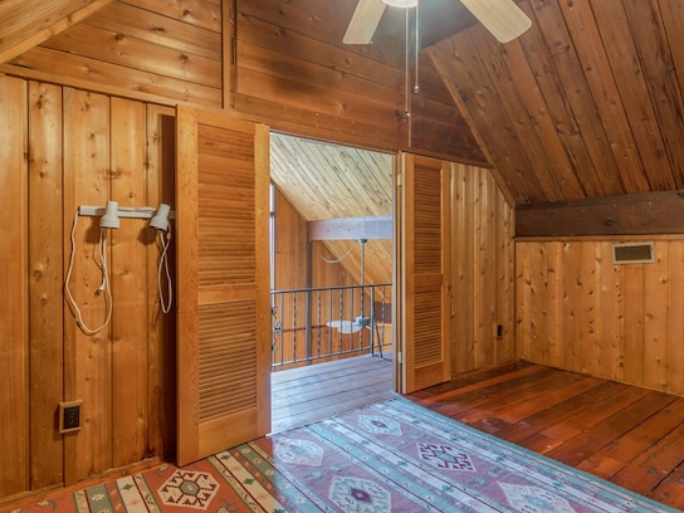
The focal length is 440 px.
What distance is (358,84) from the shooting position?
3.14 metres

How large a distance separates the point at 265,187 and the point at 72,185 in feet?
3.24

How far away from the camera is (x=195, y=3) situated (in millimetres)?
2452

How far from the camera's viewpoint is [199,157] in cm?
240

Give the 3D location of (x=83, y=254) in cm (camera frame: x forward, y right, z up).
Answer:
(219, -126, 1)

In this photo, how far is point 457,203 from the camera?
378 centimetres

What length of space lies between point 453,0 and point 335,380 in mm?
3020

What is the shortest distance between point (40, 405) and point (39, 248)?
2.42 ft

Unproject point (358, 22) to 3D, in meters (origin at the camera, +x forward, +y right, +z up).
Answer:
(2.07, 0.08, 1.10)

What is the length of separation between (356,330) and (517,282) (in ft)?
6.81

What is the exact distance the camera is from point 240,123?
2565mm

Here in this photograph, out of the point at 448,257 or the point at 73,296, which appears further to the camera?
the point at 448,257

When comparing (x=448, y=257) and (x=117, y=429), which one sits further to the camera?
(x=448, y=257)

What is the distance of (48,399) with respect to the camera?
211 centimetres

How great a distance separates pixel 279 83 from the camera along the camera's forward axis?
2766mm

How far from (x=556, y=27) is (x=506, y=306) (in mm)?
2440

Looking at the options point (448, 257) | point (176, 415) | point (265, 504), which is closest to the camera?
point (265, 504)

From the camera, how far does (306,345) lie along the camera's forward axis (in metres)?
7.60

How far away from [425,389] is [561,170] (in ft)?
7.20

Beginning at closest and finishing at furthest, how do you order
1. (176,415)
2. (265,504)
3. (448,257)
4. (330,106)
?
(265,504) < (176,415) < (330,106) < (448,257)

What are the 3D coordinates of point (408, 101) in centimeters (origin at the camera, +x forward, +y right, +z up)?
(343, 52, 121)

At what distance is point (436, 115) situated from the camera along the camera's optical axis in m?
3.62
